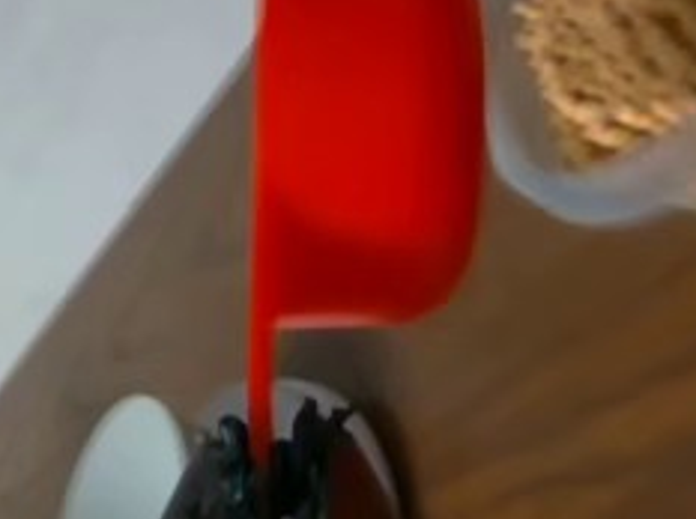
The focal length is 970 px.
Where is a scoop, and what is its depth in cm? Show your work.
Position in the image: (365, 147)
Edge pixels: (255, 175), (479, 180)
Size in the image = √((479 − 255)² + (180 − 175)²) = 224 px
Real size ≈ 2.4 cm
Depth = focal length × real size / size in the image = 970 × 2.4 / 224 = 10.4 cm
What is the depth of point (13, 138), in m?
0.648
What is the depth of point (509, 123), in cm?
25.4
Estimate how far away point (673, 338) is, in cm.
27.3
